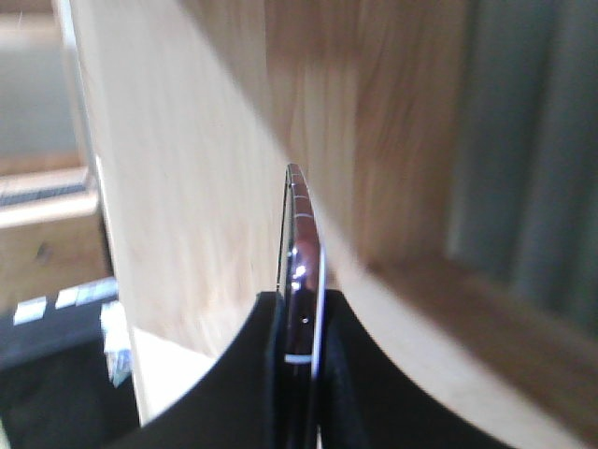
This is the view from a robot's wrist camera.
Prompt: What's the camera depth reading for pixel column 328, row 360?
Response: ~8.6 cm

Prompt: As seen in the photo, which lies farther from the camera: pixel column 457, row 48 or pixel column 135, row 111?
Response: Pixel column 457, row 48

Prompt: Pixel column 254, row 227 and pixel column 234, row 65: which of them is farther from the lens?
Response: Pixel column 254, row 227

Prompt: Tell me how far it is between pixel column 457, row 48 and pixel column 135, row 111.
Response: ~26.1 cm

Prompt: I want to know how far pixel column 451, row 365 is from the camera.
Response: ~31.7 cm

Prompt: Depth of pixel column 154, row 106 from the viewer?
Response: ~29.0 cm

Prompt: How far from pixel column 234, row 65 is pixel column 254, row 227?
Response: ~11.9 cm

